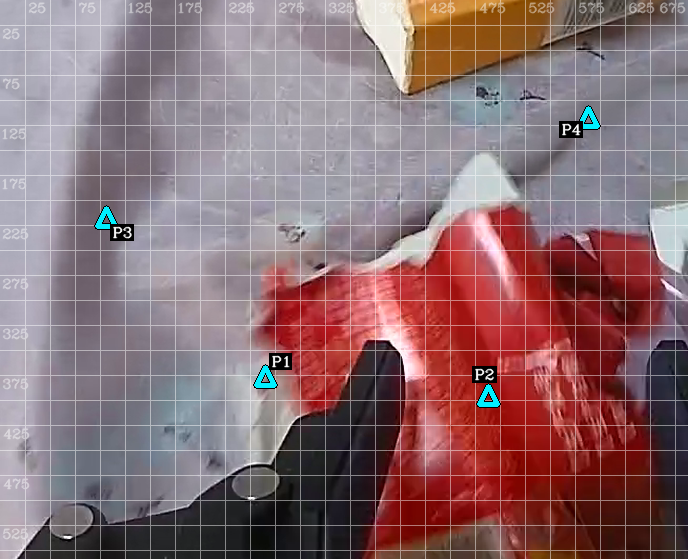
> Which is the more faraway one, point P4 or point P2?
point P4
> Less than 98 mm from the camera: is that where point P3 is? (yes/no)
no
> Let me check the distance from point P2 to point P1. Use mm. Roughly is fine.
56
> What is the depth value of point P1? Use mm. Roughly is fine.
153
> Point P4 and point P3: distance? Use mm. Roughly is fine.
138
